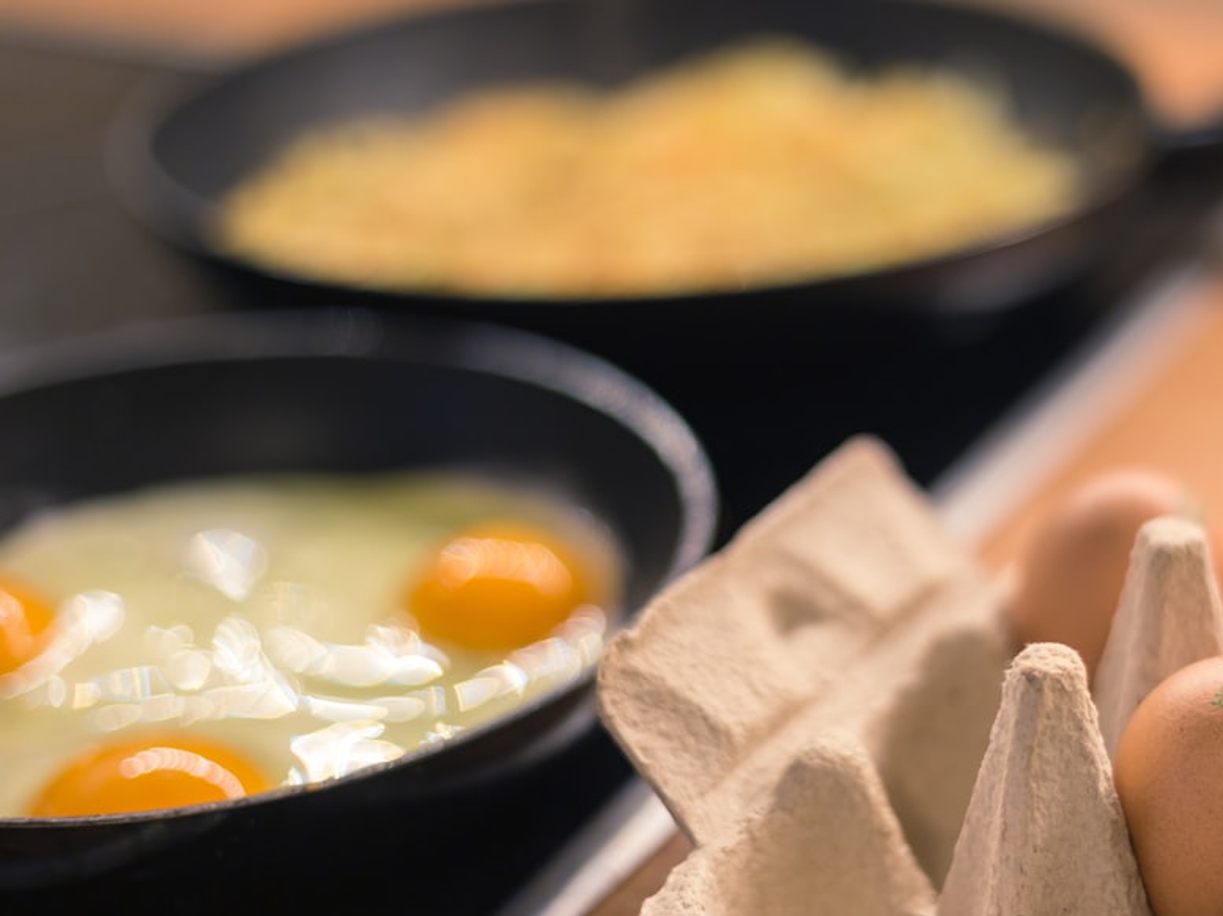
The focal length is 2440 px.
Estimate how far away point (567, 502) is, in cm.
60.5
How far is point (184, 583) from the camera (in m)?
0.572
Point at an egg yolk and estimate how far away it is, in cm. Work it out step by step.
Pixel: (148, 776)
Endpoints: (38, 798), (255, 767)
Apparent span = √((255 - 38)² + (798 - 767)²) = 219 px
Real span ≈ 4.2 cm
Distance = focal length · real span / apparent span = 2440 · 4.2 / 219 = 46.8 cm
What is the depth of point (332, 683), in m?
0.525
